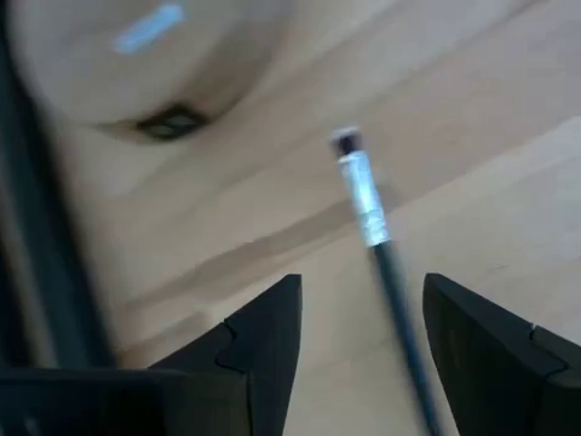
**please estimate depth for the surface at (x=216, y=24)**
Roughly 16.2 centimetres.

**Guess how far the surface at (x=121, y=311) is from the lens.**
Roughly 17.3 centimetres.

**Depth estimate for the surface at (x=378, y=212), please.**
Roughly 14.2 centimetres.

